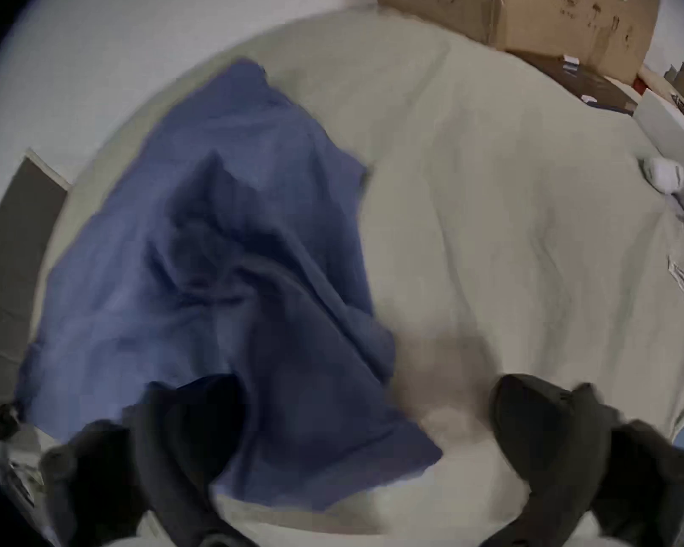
What depth does the camera see the surface at (503, 222) at?
9.4 cm
distance camera the surface at (470, 285)
9.0 cm
How far is the surface at (425, 209) from me, looking through this camera?
10.4 cm
Work out how far the surface at (336, 147) is from the surface at (470, 285).
10.1 cm
Is the surface at (563, 340) at less than 5.1 cm from the camera?
no
